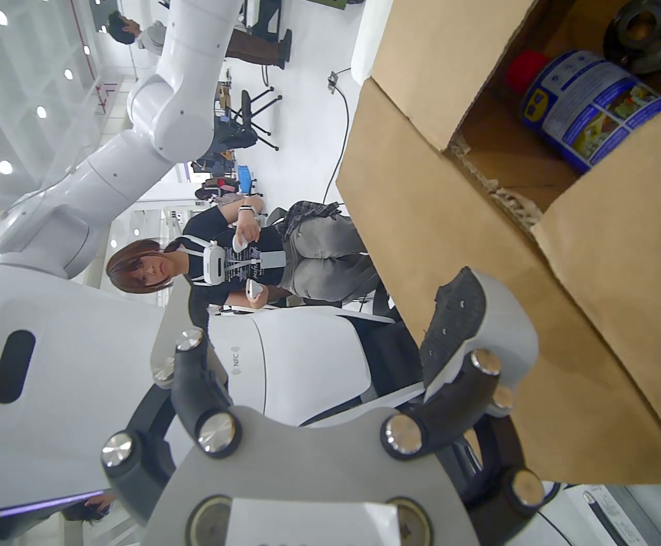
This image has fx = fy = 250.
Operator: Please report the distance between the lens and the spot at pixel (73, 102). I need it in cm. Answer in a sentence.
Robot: Relative to the camera, the spot at pixel (73, 102) sits at a depth of 406.7 cm.
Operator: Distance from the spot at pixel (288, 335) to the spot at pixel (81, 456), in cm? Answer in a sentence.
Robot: Going straight from the spot at pixel (81, 456) to the spot at pixel (288, 335) covers 26.7 cm.
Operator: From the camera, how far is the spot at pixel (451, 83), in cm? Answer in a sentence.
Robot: The range from the camera to the spot at pixel (451, 83) is 13.3 cm.
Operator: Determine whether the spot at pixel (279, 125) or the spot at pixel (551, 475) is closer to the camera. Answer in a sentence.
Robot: Of the spot at pixel (279, 125) and the spot at pixel (551, 475), the one in front from the camera's view is the spot at pixel (551, 475).
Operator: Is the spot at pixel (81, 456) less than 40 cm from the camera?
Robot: yep
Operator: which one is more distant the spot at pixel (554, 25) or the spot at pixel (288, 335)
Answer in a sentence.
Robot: Of the spot at pixel (554, 25) and the spot at pixel (288, 335), the more remote from the camera is the spot at pixel (288, 335).
